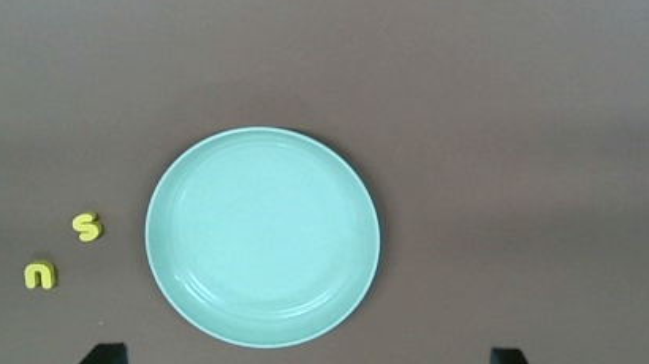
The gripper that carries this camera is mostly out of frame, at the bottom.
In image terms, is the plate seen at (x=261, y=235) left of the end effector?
yes
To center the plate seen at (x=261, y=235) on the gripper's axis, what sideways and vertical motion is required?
Move the gripper 2.7 in to the left and 2.7 in down.
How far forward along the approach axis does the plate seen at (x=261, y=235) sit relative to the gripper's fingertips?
14.6 in more.
